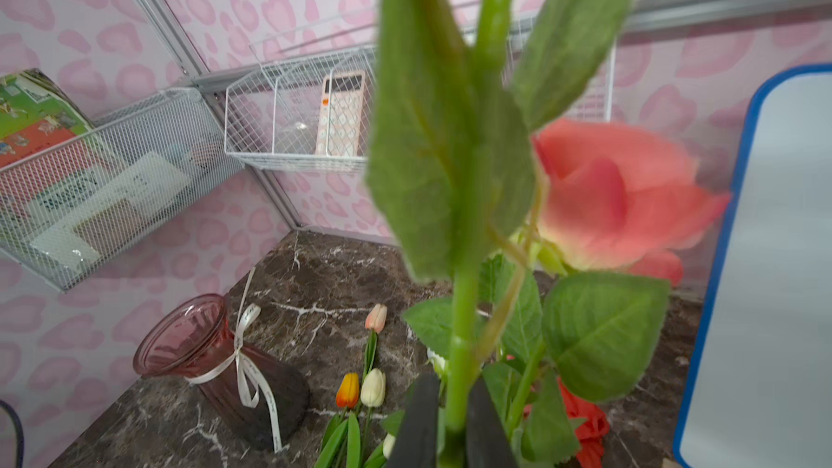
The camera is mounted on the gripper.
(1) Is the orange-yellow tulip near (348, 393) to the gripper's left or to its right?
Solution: left
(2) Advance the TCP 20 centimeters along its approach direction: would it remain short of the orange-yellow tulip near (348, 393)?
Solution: yes
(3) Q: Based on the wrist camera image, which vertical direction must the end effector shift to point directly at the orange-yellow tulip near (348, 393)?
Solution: down
